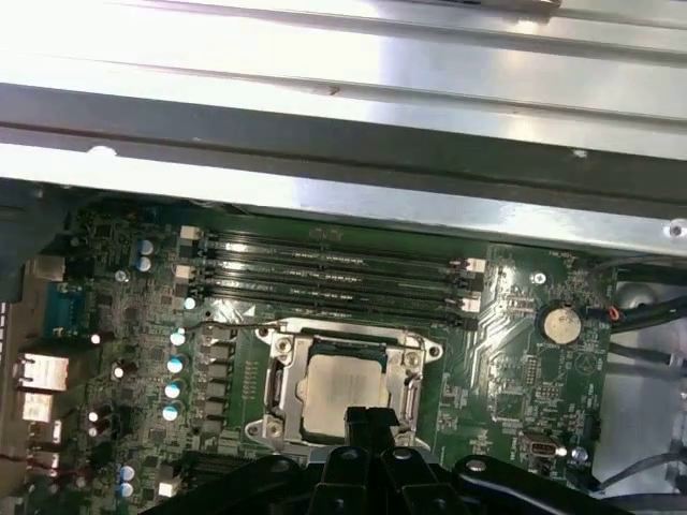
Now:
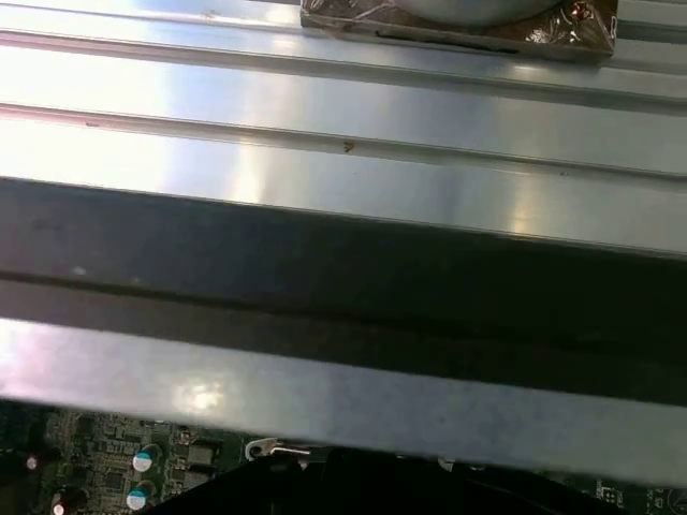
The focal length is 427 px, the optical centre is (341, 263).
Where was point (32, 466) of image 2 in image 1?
[96, 341]
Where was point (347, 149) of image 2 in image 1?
[333, 91]
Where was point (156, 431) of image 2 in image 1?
[186, 318]
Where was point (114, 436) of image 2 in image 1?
[154, 322]
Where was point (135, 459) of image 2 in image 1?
[172, 336]
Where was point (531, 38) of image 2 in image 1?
out of view
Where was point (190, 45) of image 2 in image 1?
out of view
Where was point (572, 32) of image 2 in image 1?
out of view
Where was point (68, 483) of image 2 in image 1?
[122, 356]
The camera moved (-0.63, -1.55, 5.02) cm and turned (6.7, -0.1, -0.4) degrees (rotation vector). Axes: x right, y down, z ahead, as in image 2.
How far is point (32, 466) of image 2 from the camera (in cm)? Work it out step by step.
In image 1: (96, 341)
Lens distortion: small
Without the rotation = (96, 341) rotated by (-6.7, 0.1, 0.4) degrees = (89, 392)
Shift in y = 392 - 466 = -74 px
Pixels from centre = 392 - 263 = 129 px
Depth = (focal length * move down - pixels from centre * move ahead) / shift = (427 * (-1.55) - 129 * 5.02) / (-74) = (-661.85 - 647.58) / (-74) = -1309.43 / (-74) = 17.7 cm
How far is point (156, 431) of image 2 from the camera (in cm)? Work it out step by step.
In image 1: (186, 318)
Lens distortion: small
Without the rotation = (186, 318) rotated by (-6.7, 0.1, 0.4) degrees = (183, 369)
Shift in y = 369 - 431 = -62 px
Pixels from centre = 369 - 263 = 106 px
Depth = (focal length * move down - pixels from centre * move ahead) / shift = (427 * (-1.55) - 106 * 5.02) / (-62) = (-661.85 - 532.12) / (-62) = -1193.97 / (-62) = 19.3 cm
